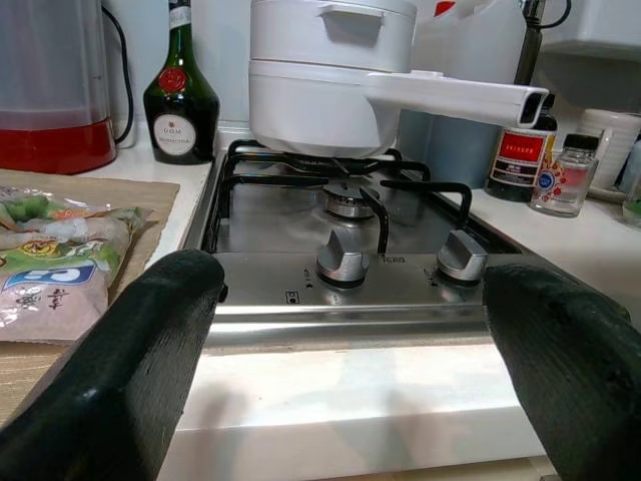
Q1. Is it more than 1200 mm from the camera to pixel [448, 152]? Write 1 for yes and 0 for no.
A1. 0

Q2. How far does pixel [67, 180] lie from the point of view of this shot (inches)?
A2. roughly 17.2 in

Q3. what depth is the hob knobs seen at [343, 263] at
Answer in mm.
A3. roughly 230 mm

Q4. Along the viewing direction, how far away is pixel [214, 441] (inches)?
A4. roughly 6.4 in

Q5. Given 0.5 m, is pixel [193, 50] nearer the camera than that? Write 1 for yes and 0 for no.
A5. 0

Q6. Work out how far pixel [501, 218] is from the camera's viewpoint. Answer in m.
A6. roughly 0.460 m

